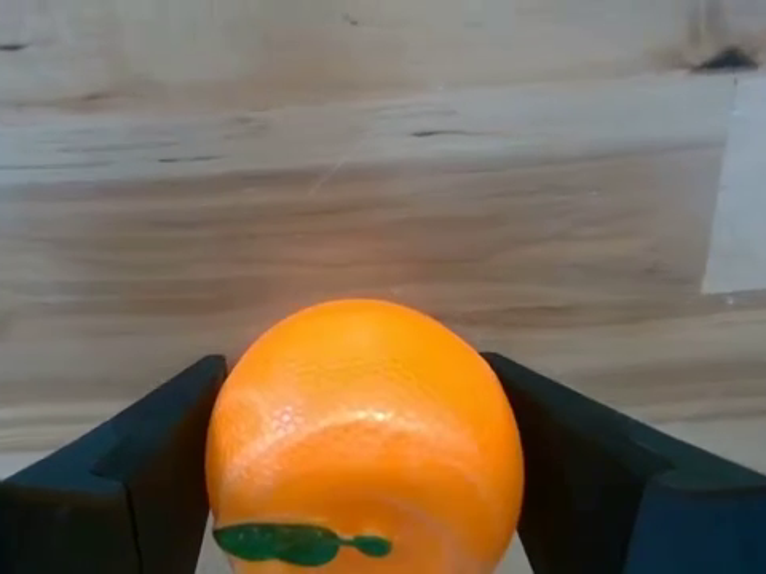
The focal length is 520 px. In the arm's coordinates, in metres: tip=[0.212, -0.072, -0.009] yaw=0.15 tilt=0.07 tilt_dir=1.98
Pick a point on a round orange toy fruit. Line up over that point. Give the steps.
Round orange toy fruit: at (364, 434)
Going straight down, the gripper lands at: (358, 378)
Error right in the picture ≈ -0.002 m
Error up in the picture ≈ 0.010 m (measured parallel to the ground, though from here the point appears below the landing spot)
Picture right, in the arm's axes = (cos(yaw), sin(yaw)) = (cos(0.15), sin(0.15)) = (0.989, 0.149)
Picture up, in the arm's axes = (-sin(yaw), cos(yaw)) = (-0.149, 0.989)
Move = error right × picture right + error up × picture up = -0.002 × (0.989, 0.149) + 0.010 × (-0.149, 0.989) = (-0.003, 0.010) m
Goal = tip + move = (0.212, -0.072) + (-0.003, 0.010) = (0.209, -0.062) m
Length of the move = √((-0.003)² + 0.010²) = 0.010 m
Lined up already (within 0.02 m)? 0.010 < 0.02, so yes
